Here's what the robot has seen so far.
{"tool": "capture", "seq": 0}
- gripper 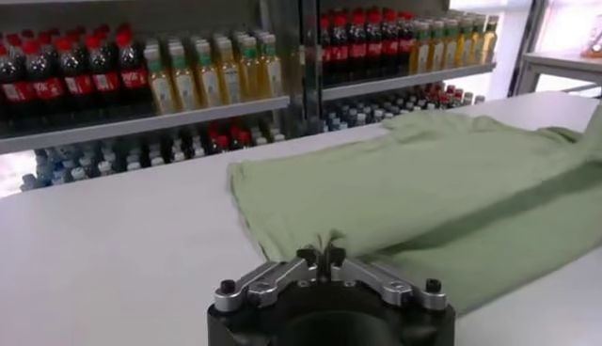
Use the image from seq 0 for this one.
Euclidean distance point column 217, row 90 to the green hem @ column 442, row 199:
81.8 centimetres
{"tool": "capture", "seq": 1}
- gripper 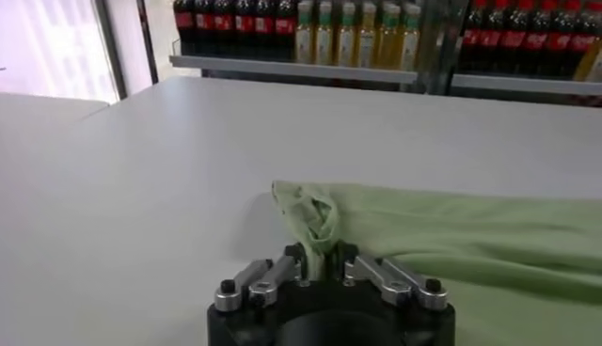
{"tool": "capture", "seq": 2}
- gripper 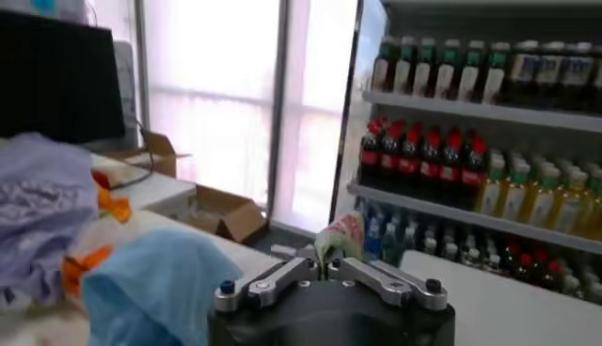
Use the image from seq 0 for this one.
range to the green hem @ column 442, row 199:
38.4 centimetres
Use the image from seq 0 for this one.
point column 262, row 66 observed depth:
102.8 centimetres
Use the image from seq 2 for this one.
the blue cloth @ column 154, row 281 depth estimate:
32.4 centimetres
